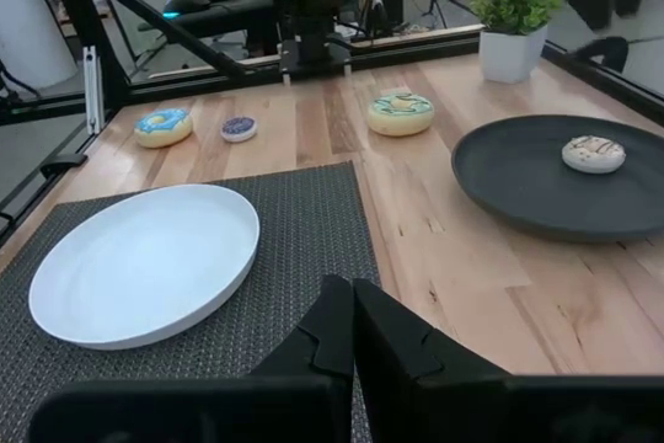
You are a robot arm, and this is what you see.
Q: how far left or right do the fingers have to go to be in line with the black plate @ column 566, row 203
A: The left/right displacement of the black plate @ column 566, row 203 relative to the tool tip is 207 millimeters right.
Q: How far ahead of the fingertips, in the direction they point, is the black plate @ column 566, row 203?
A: The axial distance from the jaws to the black plate @ column 566, row 203 is 233 millimeters.
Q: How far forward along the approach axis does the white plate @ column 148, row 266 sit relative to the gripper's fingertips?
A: The gripper's remaining advance to be level with the white plate @ column 148, row 266 is 224 millimeters.
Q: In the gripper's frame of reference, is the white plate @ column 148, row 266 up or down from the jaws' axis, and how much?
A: In the gripper's frame, the vertical correction needed to align with the white plate @ column 148, row 266 is 104 millimeters down.
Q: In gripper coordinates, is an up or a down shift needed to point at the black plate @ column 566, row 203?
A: In the gripper's frame, the vertical direction toward the black plate @ column 566, row 203 is down.
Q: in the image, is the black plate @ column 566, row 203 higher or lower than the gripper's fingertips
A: The black plate @ column 566, row 203 is higher in the image.
